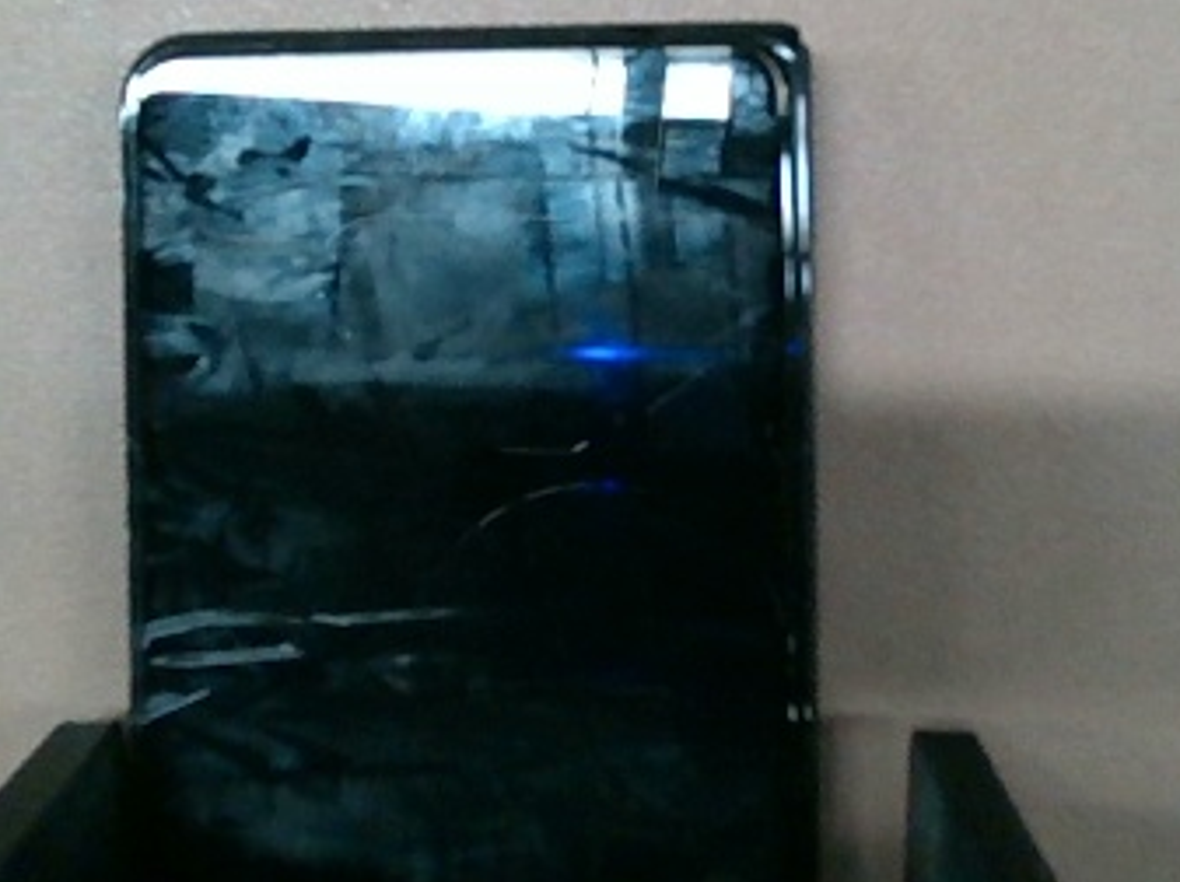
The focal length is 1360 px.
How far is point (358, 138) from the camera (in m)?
0.14
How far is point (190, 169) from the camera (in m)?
0.14
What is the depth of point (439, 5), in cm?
15.0
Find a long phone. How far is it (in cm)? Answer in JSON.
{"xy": [467, 589], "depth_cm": 14.2}
